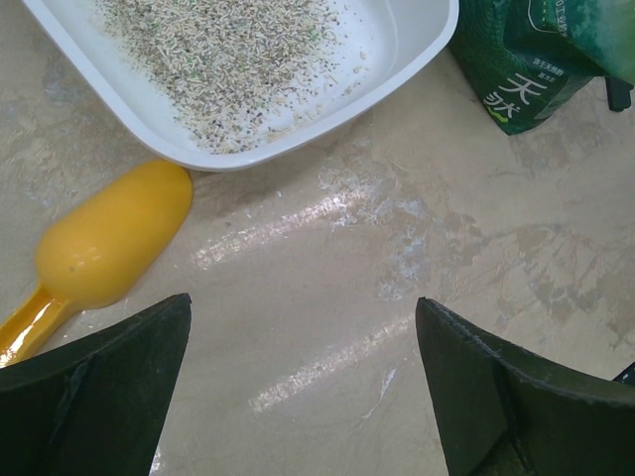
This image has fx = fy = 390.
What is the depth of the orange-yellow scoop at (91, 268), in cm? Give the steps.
Real span ≈ 5.9 cm
Endpoints: (58, 222), (115, 300)
Span in pixels = √((115 − 58)² + (300 − 222)²) = 97 px
Distance from the camera = focal length × real span ÷ span in pixels = 390 × 5.9 ÷ 97 = 23.7 cm
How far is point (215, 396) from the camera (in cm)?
27.2
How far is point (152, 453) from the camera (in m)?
0.115
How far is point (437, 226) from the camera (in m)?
0.350
